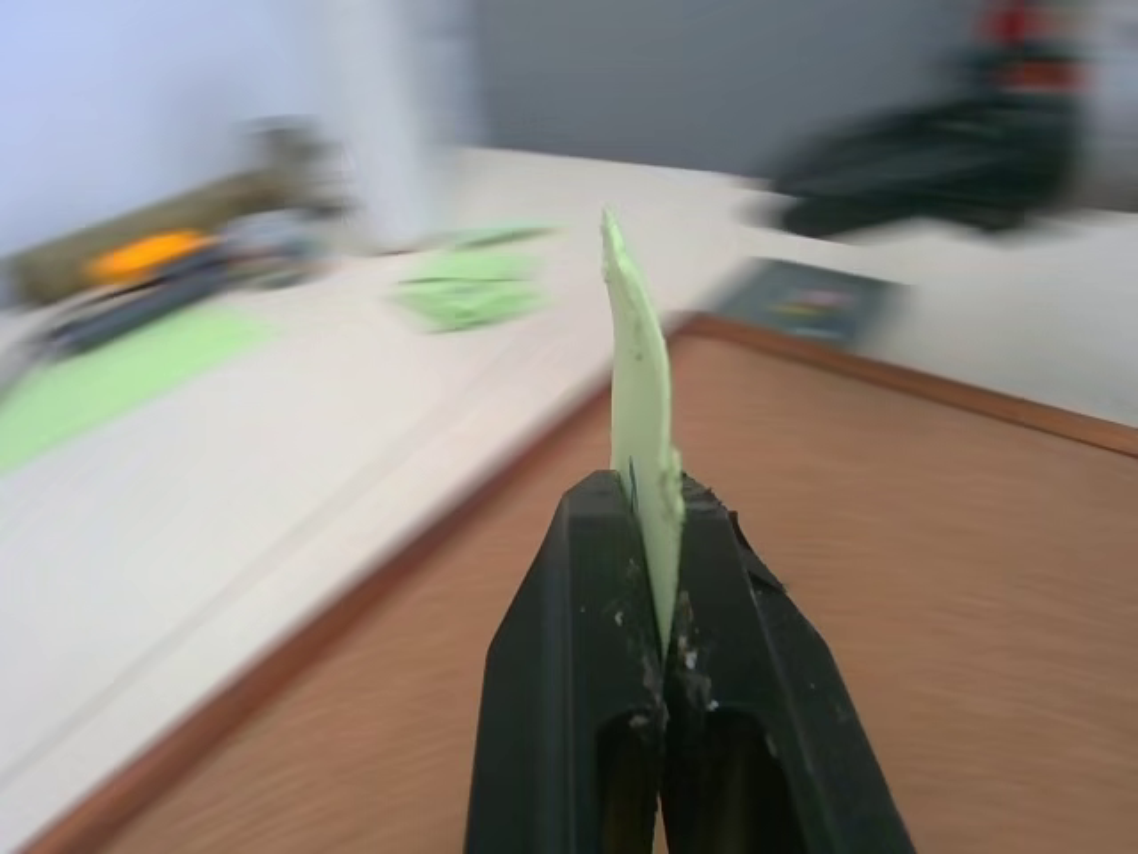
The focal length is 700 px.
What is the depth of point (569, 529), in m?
0.073
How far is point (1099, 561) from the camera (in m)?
0.240
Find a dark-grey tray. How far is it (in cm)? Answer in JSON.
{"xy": [808, 299], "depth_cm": 43.9}
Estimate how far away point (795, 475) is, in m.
0.288
